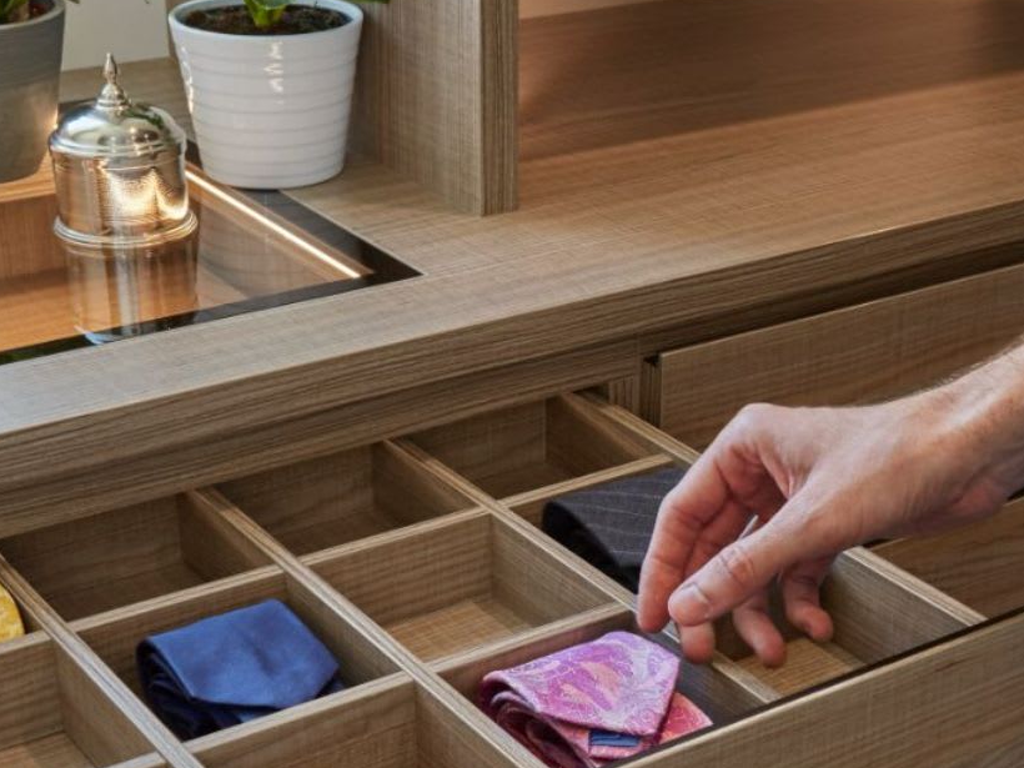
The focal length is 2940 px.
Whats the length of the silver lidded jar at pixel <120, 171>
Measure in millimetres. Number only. 110
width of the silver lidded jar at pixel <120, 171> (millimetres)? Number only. 75
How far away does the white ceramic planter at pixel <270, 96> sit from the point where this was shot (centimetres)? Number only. 174.9
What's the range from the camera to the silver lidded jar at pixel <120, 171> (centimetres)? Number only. 167.5
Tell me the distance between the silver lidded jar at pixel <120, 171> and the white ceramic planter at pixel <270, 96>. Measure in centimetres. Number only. 12.0
